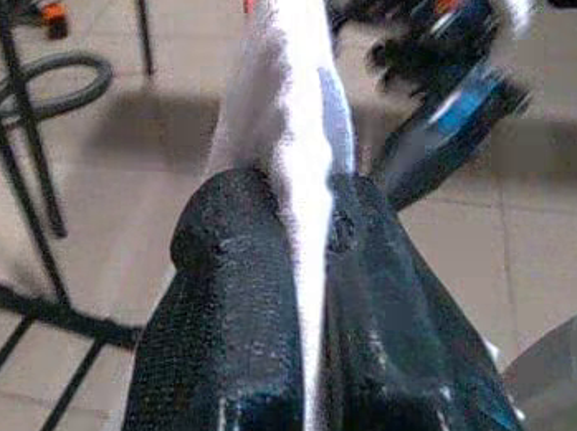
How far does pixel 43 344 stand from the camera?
1.102 metres

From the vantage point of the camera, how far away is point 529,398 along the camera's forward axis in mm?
543

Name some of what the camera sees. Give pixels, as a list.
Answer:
- cloth (293, 80)

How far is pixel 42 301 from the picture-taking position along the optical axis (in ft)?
3.704

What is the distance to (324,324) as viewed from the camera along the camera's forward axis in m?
0.071

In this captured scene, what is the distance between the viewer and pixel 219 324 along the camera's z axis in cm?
6.3

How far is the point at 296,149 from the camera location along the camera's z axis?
8.3 cm

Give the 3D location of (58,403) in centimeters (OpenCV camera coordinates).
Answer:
(-35.0, 28.6, 102.3)

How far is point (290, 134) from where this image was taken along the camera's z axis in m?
0.085

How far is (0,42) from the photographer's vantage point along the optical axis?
97.9 cm
